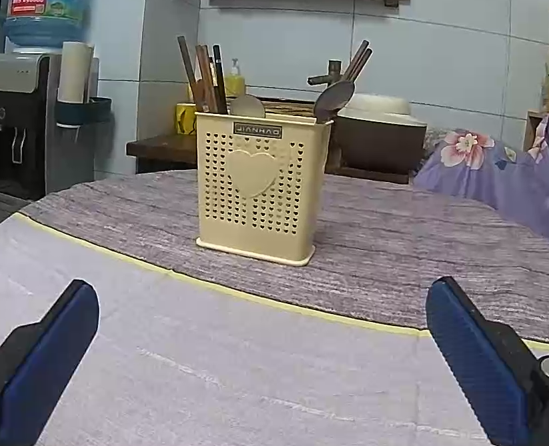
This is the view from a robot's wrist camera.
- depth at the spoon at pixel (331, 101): 42cm
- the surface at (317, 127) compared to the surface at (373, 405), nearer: The surface at (373, 405)
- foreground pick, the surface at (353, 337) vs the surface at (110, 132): The surface at (353, 337)
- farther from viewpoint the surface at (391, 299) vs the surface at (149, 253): The surface at (149, 253)
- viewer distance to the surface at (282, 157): 41cm
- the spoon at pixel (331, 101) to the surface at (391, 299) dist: 21cm
